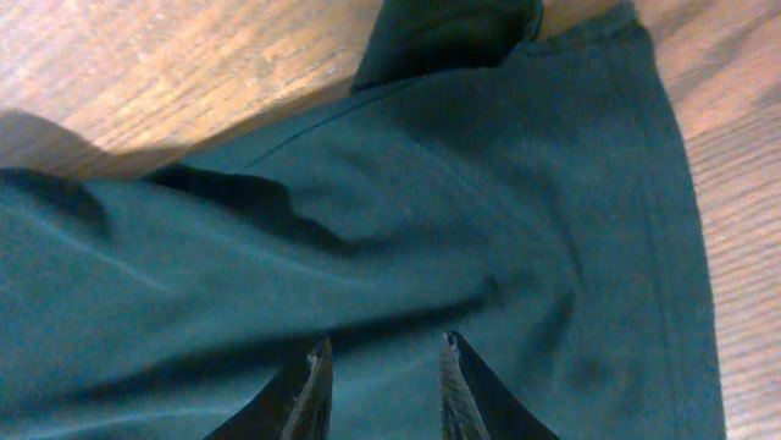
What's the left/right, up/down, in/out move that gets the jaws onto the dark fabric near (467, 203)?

Reaching the dark fabric near (467, 203) means the fingers travel 35 mm to the right, 5 mm up and 88 mm forward.

